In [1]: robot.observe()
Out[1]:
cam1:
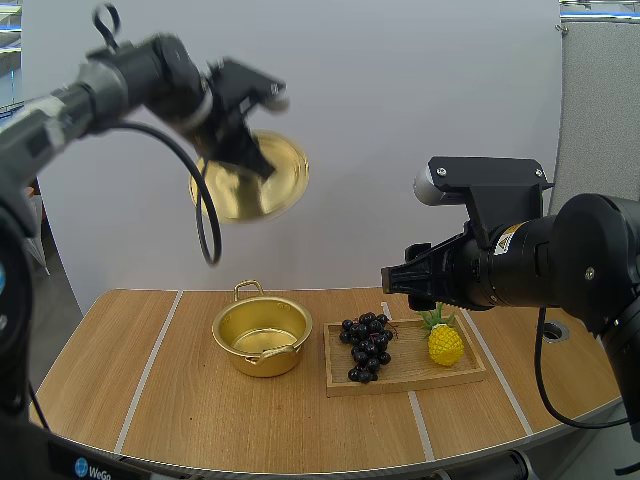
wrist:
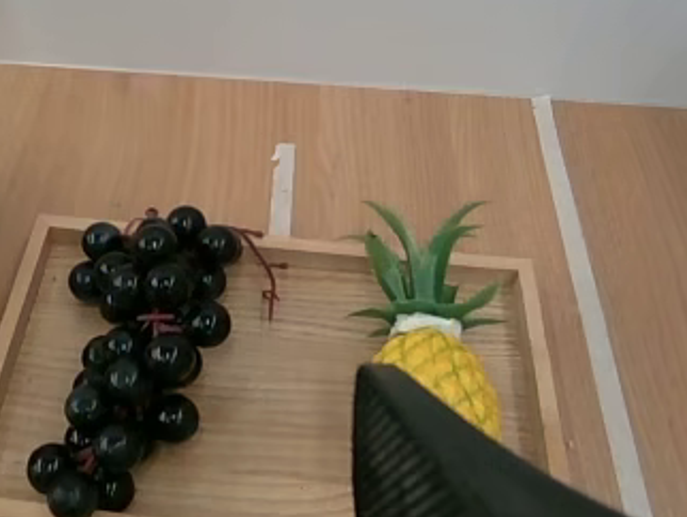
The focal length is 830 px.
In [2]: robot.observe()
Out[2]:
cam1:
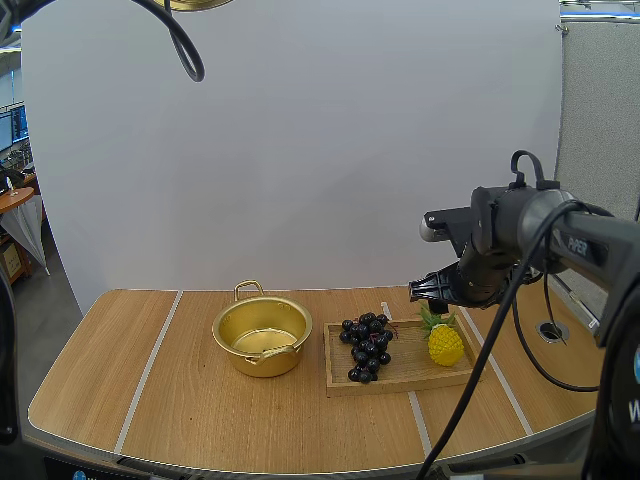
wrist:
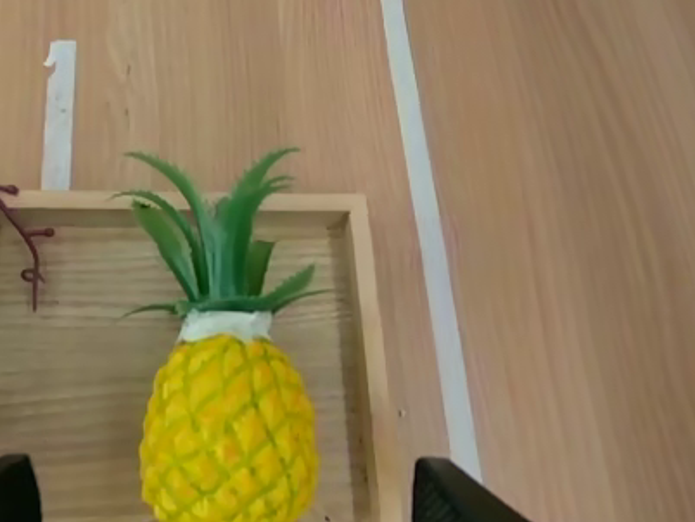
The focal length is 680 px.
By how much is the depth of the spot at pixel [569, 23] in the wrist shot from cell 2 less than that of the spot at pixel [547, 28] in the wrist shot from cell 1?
13.4cm.
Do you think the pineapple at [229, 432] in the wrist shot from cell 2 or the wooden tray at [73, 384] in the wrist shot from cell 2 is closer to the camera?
The pineapple.
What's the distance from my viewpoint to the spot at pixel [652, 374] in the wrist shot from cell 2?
30.5cm.
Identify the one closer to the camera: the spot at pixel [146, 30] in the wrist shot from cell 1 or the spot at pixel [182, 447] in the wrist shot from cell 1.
The spot at pixel [182, 447] in the wrist shot from cell 1.
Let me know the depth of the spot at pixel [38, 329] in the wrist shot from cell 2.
24.9cm.
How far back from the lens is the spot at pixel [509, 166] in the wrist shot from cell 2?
33.2cm.
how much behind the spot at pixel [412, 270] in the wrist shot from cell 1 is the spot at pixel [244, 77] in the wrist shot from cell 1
15.2cm.
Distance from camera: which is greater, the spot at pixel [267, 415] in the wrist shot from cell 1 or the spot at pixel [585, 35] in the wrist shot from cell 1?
The spot at pixel [585, 35] in the wrist shot from cell 1.
